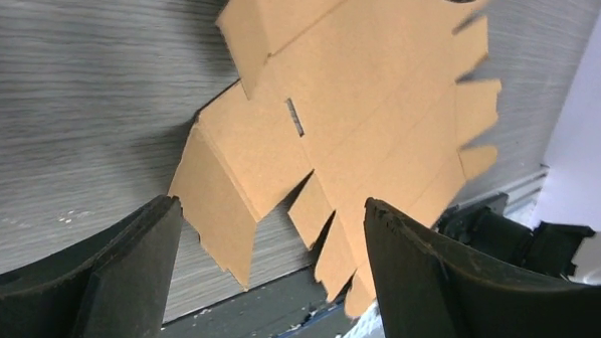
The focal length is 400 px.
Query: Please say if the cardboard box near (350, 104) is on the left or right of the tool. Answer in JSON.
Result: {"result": "right"}
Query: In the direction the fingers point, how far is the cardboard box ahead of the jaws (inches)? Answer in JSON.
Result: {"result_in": 4.8}
